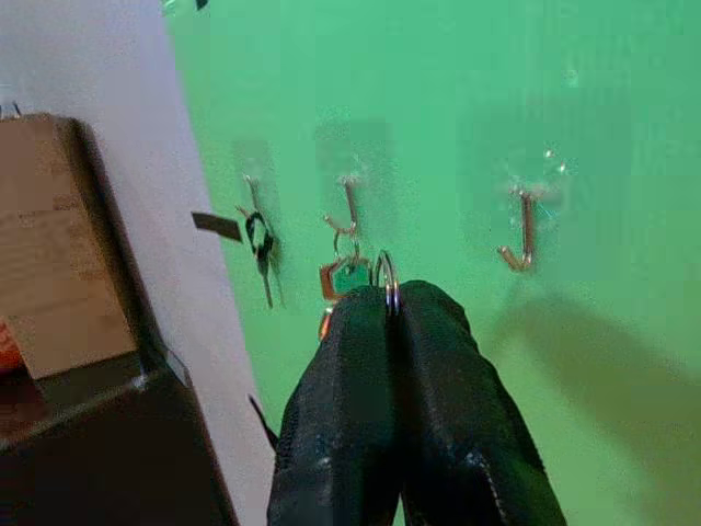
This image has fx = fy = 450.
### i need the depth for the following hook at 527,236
0.142 meters

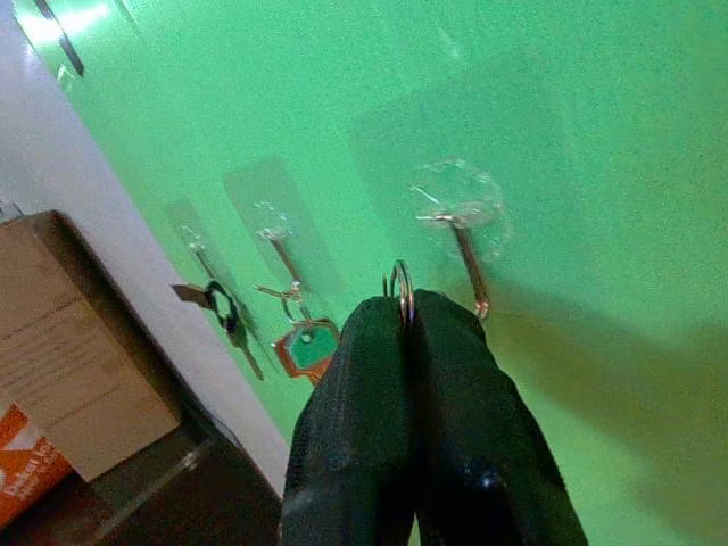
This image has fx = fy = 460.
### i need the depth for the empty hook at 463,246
0.104 meters

